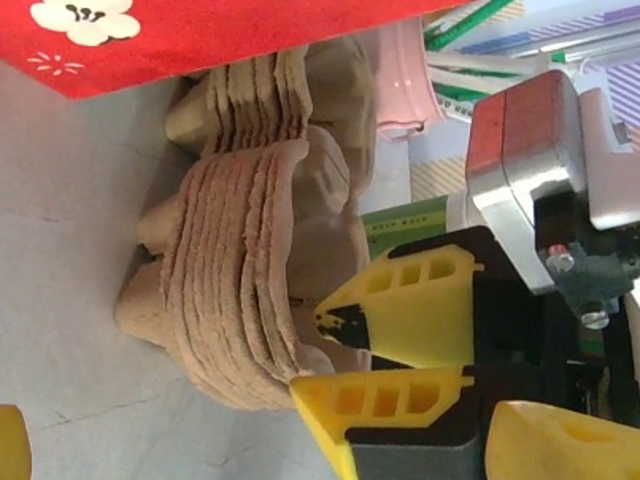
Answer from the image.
Estimate, in the real 3D scene, the distance from the point at (48,194) to the point at (631,104). No need to be exact. Answer: 79 centimeters
How far would I have to move to get from the point at (499,282) to the point at (531,186) in a straight line? No need to be exact. Answer: 7 centimeters
Is the point at (596,220) in front of the point at (289,21), as seen from the camera? Reply YES or NO. Answer: YES
What distance is the point at (499,282) from the camera at? No need to be exact. Answer: 20 centimeters
